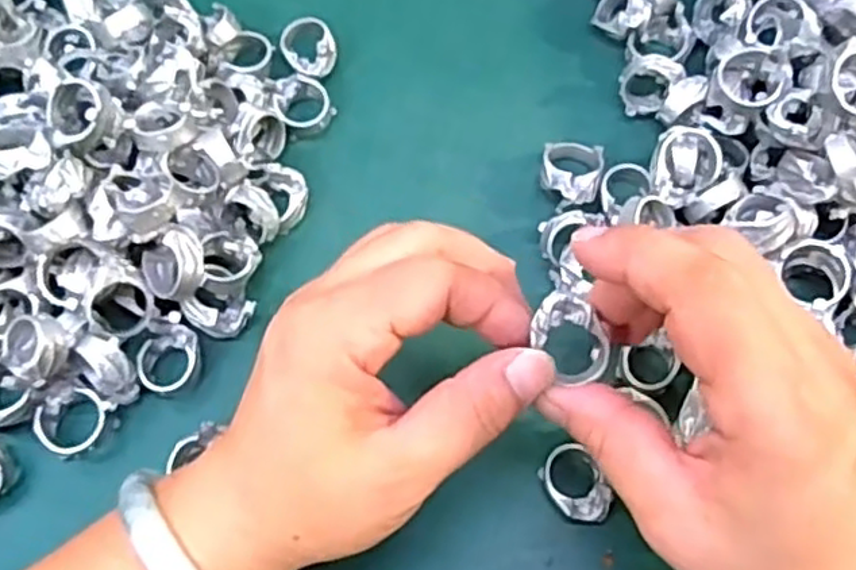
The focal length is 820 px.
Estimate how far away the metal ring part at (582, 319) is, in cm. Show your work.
Opposite edges: (570, 292), (570, 385)
Physical span ≈ 2.8 cm
Span in pixels = 385 − 292 = 93 px
Depth = focal length × physical span / span in pixels = 820 × 2.8 / 93 = 24.7 cm
